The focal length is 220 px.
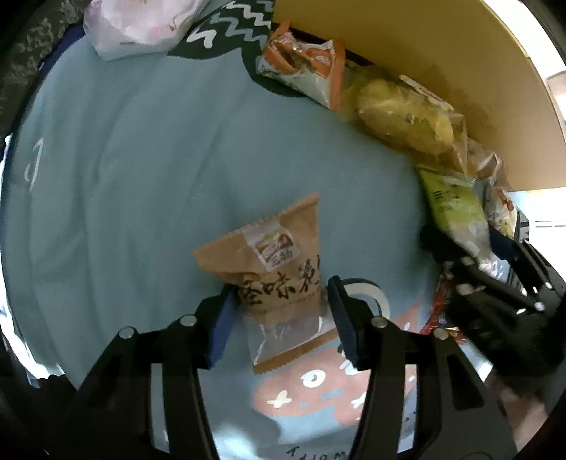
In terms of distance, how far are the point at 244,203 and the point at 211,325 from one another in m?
0.059

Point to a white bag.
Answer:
(141, 25)

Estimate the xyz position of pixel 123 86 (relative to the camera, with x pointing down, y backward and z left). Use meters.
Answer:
(-0.093, -0.094, 0.106)

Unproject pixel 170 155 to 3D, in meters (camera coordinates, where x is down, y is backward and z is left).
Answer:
(-0.037, -0.101, 0.059)

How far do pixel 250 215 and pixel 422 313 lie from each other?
5.34 inches

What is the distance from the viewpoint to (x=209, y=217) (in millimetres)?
104

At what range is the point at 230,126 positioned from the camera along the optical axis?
4.19 inches

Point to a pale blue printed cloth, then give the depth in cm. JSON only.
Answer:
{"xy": [123, 159], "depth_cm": 9.6}

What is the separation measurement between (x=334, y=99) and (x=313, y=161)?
0.045m

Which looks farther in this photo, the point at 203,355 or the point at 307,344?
the point at 307,344

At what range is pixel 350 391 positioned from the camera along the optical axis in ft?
0.373

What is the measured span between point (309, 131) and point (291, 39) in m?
0.062

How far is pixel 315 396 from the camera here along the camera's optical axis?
110 millimetres

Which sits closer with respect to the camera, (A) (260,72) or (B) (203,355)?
(B) (203,355)

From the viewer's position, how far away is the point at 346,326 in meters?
0.084

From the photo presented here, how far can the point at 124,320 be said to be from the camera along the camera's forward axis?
0.310 feet

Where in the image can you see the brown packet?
(272, 262)

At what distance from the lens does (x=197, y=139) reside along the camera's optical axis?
0.104 meters

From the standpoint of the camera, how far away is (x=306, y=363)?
0.111 m

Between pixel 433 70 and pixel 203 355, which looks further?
pixel 433 70
